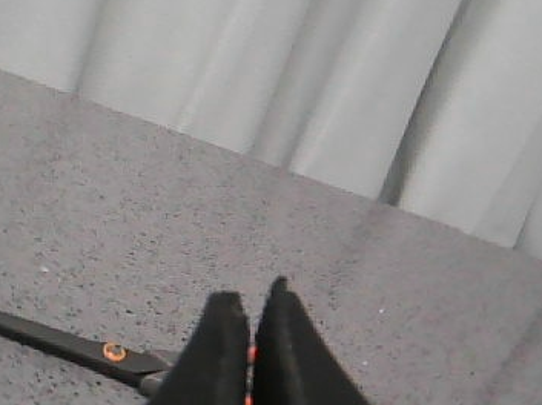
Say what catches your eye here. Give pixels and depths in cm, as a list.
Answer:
- scissors (57,341): 34.5 cm

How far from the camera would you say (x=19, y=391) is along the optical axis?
12.56 inches

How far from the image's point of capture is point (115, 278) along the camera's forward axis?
1.367 ft

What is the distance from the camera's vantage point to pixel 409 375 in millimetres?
464

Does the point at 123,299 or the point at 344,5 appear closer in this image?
the point at 123,299

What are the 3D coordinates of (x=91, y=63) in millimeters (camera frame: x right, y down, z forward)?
(-151, -116, 626)

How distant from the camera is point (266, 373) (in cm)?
10.0

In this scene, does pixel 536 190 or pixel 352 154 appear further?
pixel 536 190

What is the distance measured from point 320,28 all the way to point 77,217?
291 millimetres

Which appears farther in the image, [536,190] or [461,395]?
[536,190]

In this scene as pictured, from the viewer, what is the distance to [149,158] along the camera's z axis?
0.569 m

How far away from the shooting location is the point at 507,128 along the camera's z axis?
0.691 meters

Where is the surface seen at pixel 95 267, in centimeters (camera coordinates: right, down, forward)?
(-9.6, 3.5, 41.8)

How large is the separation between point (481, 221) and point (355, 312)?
0.280m

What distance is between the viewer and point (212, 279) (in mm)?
459

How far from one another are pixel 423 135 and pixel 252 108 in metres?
0.172

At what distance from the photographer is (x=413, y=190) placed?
0.724 m

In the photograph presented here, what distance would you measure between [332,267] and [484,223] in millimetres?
254
